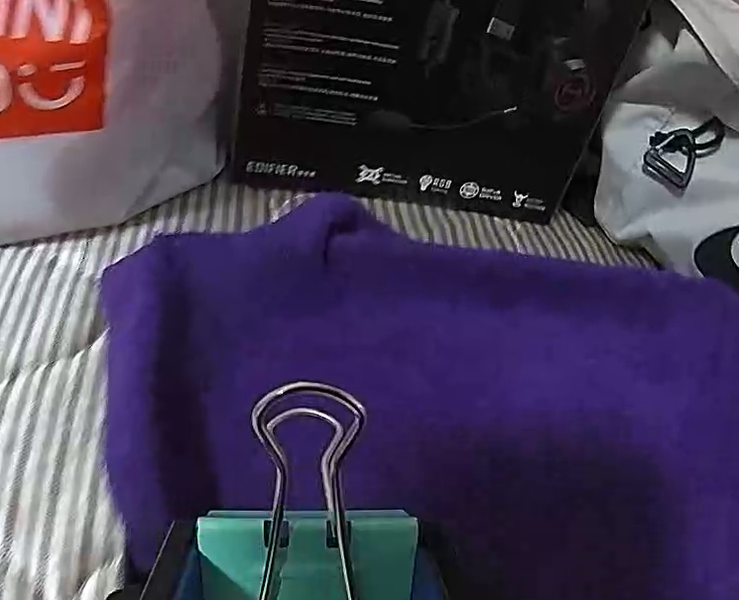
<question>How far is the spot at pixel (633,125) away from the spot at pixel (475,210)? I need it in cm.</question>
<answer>Close to 12.1 centimeters.</answer>
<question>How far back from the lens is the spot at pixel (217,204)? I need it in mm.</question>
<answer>Estimated at 340 millimeters.</answer>
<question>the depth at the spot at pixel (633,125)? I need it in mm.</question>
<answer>Estimated at 358 millimeters.</answer>
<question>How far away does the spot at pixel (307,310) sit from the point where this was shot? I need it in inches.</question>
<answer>Maybe 10.8 inches.</answer>
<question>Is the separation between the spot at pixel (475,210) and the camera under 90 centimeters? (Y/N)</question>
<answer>Y</answer>
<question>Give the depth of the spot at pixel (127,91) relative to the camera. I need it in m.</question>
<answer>The spot at pixel (127,91) sits about 0.235 meters away.</answer>
